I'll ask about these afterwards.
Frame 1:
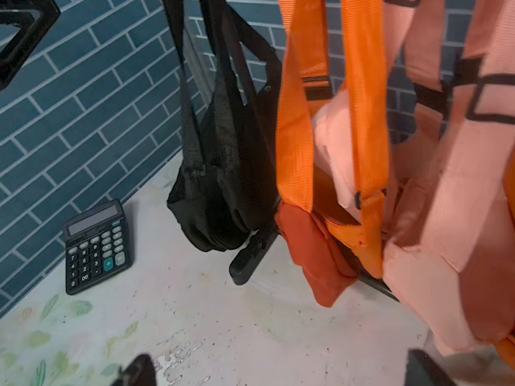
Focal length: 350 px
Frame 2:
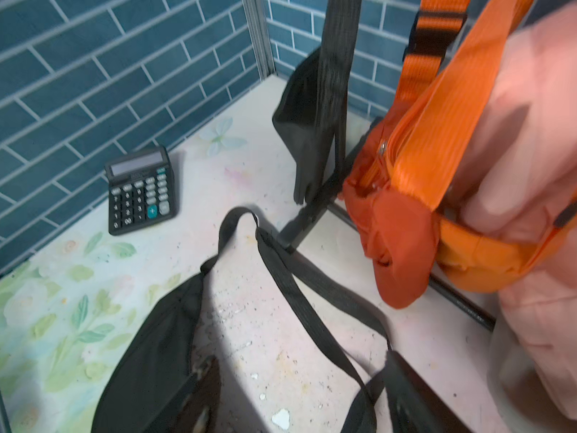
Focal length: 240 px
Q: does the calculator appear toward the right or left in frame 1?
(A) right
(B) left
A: B
